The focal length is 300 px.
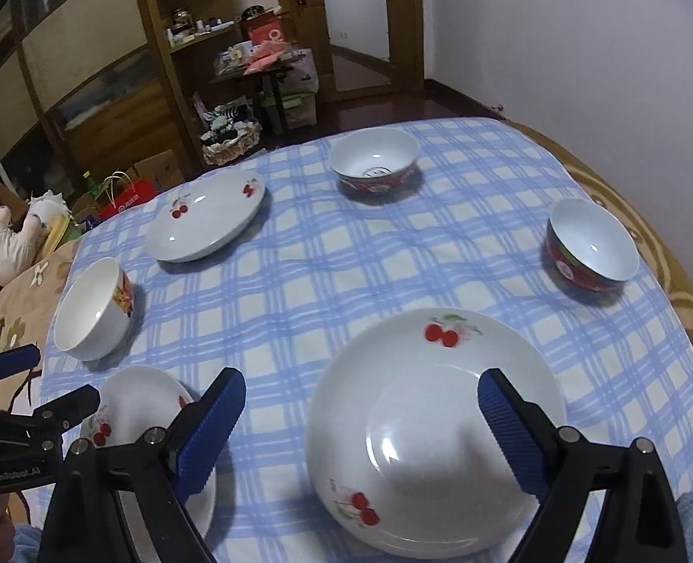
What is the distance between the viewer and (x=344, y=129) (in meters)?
1.54

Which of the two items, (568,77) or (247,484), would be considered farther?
(568,77)

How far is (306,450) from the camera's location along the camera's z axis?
7.11 inches

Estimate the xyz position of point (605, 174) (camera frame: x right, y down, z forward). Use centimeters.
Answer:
(102.9, -44.0, 83.5)

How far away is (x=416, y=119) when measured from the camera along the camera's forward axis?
1.60 metres

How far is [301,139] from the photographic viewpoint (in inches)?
59.26

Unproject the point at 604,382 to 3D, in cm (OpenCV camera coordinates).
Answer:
(21.6, 8.5, 17.7)

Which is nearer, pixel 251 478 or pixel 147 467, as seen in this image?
pixel 147 467

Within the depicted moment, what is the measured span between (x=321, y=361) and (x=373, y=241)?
133mm

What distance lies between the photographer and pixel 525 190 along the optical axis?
338 millimetres

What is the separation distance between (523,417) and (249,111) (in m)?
1.64

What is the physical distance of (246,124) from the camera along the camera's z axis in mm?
1214

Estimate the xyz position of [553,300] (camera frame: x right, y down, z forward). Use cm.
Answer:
(19.4, 1.7, 23.9)

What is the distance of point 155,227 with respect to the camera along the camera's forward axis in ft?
1.26

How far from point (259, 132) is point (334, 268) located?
4.251 feet

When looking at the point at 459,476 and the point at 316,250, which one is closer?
the point at 459,476

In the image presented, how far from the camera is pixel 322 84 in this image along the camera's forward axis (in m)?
1.71

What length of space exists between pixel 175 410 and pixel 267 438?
0.10 metres

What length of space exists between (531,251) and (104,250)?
636 millimetres

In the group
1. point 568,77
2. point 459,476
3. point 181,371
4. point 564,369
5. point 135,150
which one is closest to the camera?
point 459,476

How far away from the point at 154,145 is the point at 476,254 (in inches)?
58.99

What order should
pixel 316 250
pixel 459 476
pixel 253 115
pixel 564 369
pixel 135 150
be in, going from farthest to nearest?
pixel 253 115, pixel 135 150, pixel 316 250, pixel 564 369, pixel 459 476

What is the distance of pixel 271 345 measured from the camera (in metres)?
0.26
